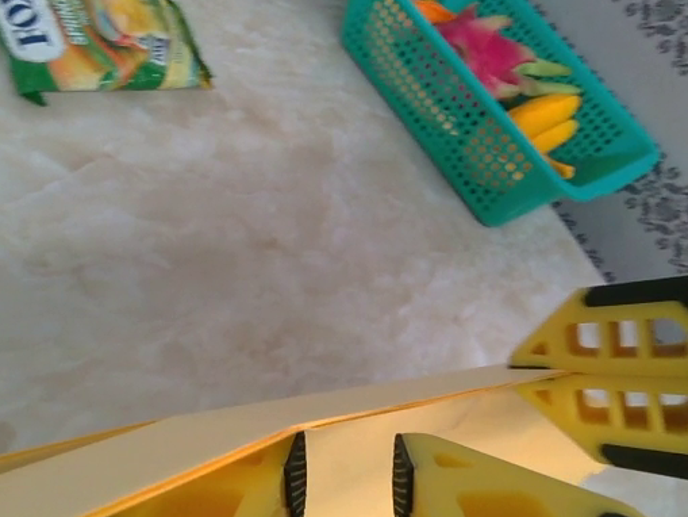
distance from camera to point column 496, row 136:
475 mm
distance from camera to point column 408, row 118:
559 mm
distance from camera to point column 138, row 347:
308 mm
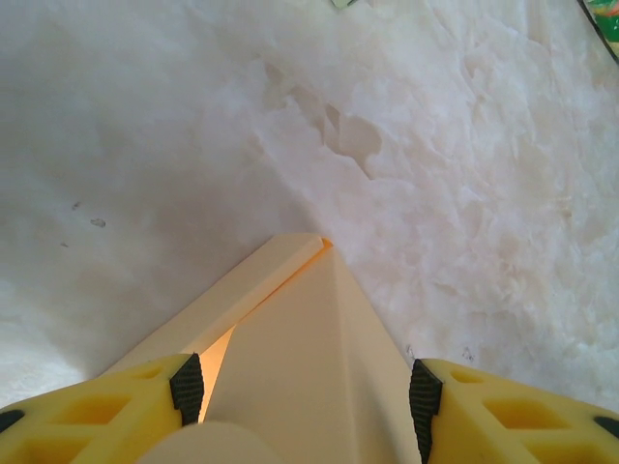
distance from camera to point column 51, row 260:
138 mm
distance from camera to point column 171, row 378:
76 mm
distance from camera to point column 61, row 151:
139 mm
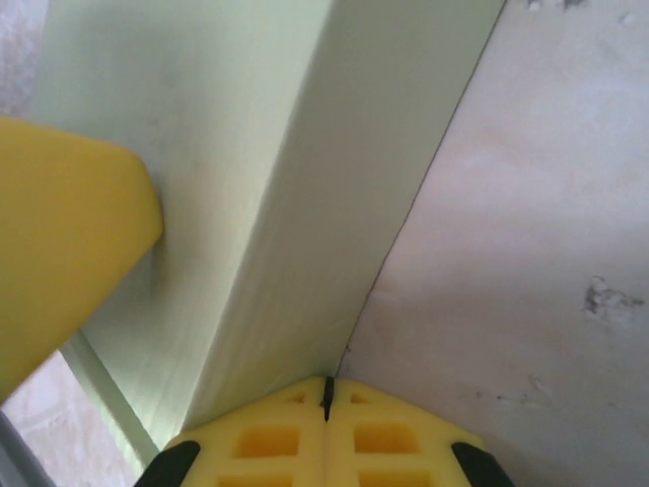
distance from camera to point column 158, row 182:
76 mm
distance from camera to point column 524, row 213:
71 mm
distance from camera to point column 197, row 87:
68 mm
